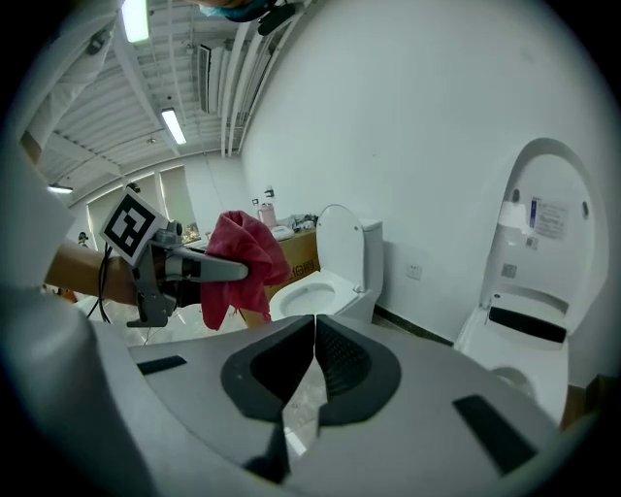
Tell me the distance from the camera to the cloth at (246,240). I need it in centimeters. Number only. 18
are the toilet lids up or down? both lids are up.
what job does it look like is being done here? it looks like someone is getting ready to wipe down a toilet using a hand-held gripper.
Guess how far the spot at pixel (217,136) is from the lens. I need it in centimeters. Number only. 260
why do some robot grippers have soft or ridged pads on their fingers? the pads add grip so things are less likely to slip out.
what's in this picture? it's a fisheye view of a white-walled room with two white toilets, a gripper in the foreground, and another gripper on the left holding a reddish-pink cloth.
